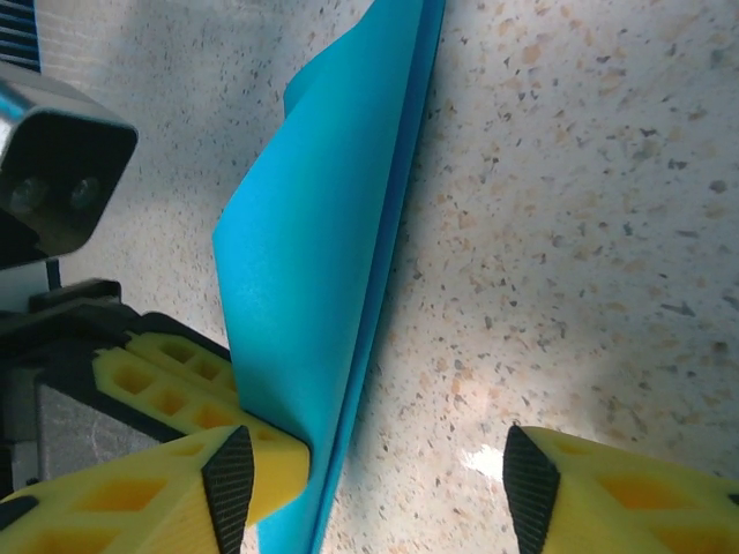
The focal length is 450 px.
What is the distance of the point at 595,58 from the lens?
91mm

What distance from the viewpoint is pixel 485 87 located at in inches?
4.35

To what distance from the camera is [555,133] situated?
99 mm

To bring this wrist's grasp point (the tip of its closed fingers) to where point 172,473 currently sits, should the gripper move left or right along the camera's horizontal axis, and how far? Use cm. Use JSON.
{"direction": "left", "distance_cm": 3.3}

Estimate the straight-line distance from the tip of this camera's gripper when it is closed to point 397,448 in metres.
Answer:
0.055

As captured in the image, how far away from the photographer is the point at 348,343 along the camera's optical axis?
126 millimetres

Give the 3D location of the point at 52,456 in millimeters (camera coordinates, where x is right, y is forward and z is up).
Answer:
(-75, 106, -41)

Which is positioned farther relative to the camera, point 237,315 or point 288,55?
point 288,55

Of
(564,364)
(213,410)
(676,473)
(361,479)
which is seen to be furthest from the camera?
(361,479)

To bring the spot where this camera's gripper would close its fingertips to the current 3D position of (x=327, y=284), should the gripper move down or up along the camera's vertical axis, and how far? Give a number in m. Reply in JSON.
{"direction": "up", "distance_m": 0.034}

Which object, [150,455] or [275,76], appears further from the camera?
[275,76]

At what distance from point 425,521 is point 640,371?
82mm

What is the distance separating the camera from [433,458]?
0.437ft

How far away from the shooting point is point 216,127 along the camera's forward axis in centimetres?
22.2

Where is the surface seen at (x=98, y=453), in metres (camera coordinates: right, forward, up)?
(-0.063, 0.104, -0.040)

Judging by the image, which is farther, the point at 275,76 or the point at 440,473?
the point at 275,76

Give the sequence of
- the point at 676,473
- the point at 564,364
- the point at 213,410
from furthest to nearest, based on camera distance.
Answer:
1. the point at 213,410
2. the point at 564,364
3. the point at 676,473

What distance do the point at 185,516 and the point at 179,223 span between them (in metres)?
0.232

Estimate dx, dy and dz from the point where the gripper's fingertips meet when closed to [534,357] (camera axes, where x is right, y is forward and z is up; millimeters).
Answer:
(37, 14, 17)

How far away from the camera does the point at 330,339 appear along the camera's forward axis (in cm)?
12.3

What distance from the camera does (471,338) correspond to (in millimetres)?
120

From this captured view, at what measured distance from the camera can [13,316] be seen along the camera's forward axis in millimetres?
125

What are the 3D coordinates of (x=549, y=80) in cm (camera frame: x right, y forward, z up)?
(3.9, 9.9, 4.4)

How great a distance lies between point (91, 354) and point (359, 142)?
0.294ft

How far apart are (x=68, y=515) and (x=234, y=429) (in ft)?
0.100

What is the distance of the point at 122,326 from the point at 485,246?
10.7 cm

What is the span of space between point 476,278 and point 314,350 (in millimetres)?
47
